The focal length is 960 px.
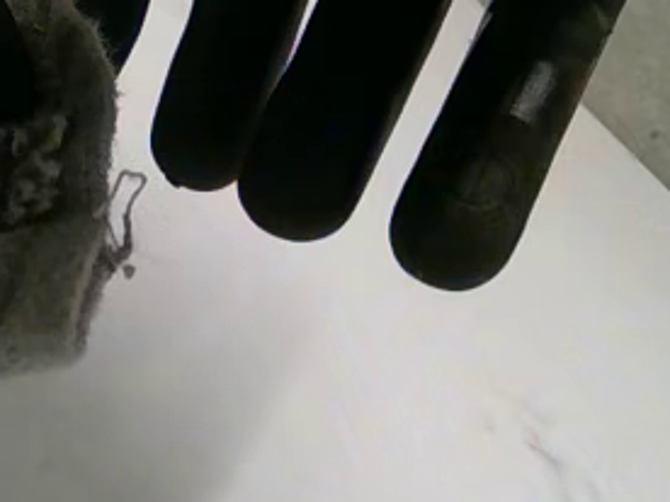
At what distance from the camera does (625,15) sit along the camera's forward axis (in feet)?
2.17

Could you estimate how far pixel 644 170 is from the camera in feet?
2.24

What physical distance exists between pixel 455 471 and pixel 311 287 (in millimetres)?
72

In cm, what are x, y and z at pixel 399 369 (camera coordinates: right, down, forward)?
(2.0, 3.9, 32.0)

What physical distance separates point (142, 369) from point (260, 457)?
3.9 centimetres

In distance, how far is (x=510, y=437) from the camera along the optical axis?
339mm

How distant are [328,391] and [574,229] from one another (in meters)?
0.26

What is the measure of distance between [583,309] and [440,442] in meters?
0.16

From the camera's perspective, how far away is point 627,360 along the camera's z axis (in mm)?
447

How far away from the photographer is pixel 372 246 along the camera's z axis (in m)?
0.36

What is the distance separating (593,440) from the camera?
14.88 inches

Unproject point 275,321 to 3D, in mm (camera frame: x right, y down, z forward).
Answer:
(-19, 21, 292)

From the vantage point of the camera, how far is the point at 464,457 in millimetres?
314

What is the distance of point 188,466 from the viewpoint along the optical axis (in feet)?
0.76

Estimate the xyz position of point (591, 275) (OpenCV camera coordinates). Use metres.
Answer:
(0.120, 0.012, 0.487)

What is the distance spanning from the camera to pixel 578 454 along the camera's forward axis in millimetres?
364
